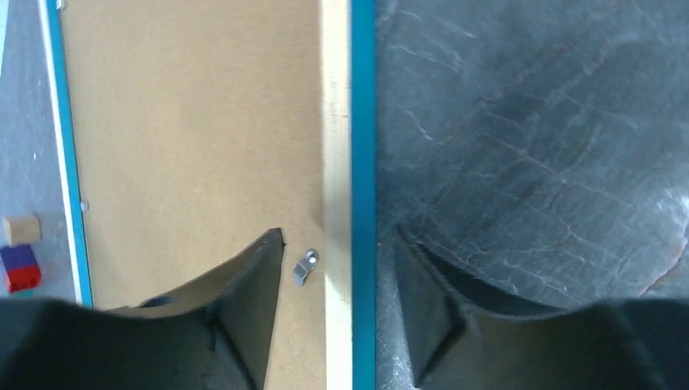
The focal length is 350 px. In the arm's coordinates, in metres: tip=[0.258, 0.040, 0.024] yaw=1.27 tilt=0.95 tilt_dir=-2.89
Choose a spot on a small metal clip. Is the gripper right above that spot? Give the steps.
Small metal clip: pixel (307, 263)
Going straight down, the gripper lands at: (352, 231)
Gap right in the picture ≈ -0.027 m
Gap up in the picture ≈ -0.020 m
Picture right, in the arm's axes = (cos(yaw), sin(yaw)) = (cos(1.27), sin(1.27)) = (0.296, 0.955)
Picture up, in the arm's axes = (-sin(yaw), cos(yaw)) = (-0.955, 0.296)
Move = gap right × picture right + gap up × picture up = -0.027 × (0.296, 0.955) + (-0.020) × (-0.955, 0.296) = (0.011, -0.032) m
Target = tip + move = (0.258, 0.040) + (0.011, -0.032) = (0.269, 0.008) m
Length of the move = √(0.011² + (-0.032)²) = 0.034 m
Lined up (within 0.02 m)? 0.034 ≥ 0.02, so no
